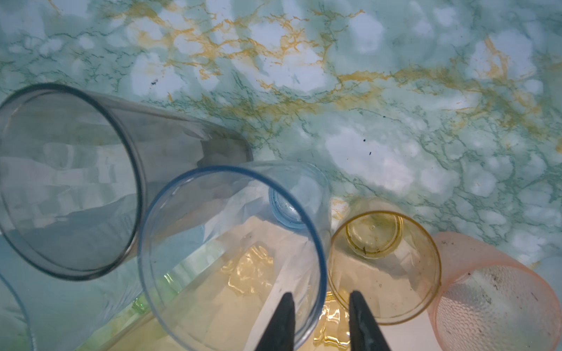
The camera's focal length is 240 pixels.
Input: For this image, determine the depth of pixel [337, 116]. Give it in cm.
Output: 21.4cm.
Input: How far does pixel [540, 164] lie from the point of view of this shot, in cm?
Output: 16.7cm.
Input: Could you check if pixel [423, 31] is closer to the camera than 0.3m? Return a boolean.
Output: True
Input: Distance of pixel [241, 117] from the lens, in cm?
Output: 24.2cm.
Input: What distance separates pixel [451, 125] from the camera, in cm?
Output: 18.4cm.
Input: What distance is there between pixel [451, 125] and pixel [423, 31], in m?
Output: 0.080m.
